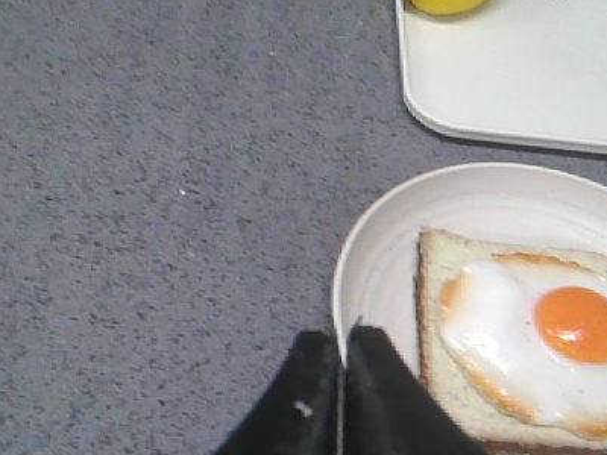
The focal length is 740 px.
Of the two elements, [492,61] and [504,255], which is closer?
[504,255]

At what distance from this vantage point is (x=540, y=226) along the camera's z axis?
0.386 metres

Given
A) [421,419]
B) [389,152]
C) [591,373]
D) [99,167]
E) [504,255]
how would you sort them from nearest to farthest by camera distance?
[421,419]
[591,373]
[504,255]
[99,167]
[389,152]

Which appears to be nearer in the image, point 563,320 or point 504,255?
point 563,320

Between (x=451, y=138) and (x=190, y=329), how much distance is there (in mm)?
198

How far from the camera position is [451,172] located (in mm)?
376

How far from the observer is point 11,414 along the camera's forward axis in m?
0.293

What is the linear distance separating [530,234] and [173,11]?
265mm

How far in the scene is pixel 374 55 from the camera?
0.477 metres

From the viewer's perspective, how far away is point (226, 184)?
38.6 centimetres

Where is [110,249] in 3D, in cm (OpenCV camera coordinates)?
(-8.9, 1.0, 34.9)

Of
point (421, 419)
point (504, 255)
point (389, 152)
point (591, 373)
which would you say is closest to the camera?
point (421, 419)

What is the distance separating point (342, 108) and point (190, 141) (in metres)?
0.094

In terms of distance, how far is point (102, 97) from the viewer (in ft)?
1.367

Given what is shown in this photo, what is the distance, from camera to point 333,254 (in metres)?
0.365

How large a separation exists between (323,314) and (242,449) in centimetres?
25.8

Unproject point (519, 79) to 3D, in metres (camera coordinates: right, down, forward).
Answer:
(0.143, -0.098, 0.482)

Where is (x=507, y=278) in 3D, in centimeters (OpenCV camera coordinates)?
(9.2, 2.3, 33.2)

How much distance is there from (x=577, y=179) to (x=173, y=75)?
23.4cm

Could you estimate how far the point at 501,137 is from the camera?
428mm

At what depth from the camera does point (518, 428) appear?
297 mm

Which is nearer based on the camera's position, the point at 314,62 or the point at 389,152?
the point at 389,152

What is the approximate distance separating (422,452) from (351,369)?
29 millimetres
